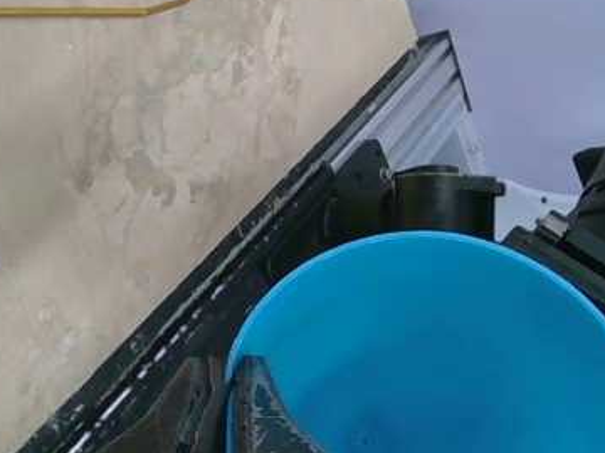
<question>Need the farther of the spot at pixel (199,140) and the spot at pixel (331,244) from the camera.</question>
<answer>The spot at pixel (331,244)</answer>
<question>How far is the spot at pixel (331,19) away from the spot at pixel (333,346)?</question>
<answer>54.5 centimeters</answer>
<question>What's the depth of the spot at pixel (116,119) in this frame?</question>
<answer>47.2 centimeters</answer>
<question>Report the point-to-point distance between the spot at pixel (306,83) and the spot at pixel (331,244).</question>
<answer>14.2 centimeters</answer>
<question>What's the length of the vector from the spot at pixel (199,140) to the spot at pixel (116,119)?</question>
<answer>7.5 centimeters</answer>
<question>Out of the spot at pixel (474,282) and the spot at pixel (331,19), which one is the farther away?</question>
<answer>The spot at pixel (331,19)</answer>
